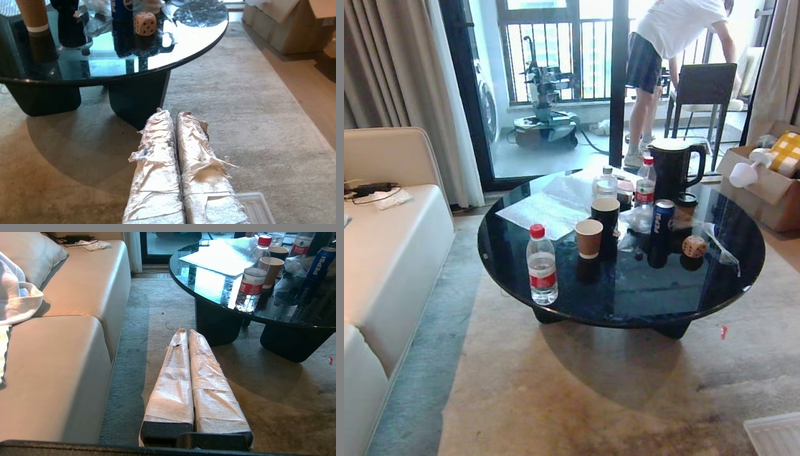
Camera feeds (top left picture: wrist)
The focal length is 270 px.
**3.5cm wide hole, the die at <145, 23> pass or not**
No.

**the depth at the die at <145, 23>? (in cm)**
70.8

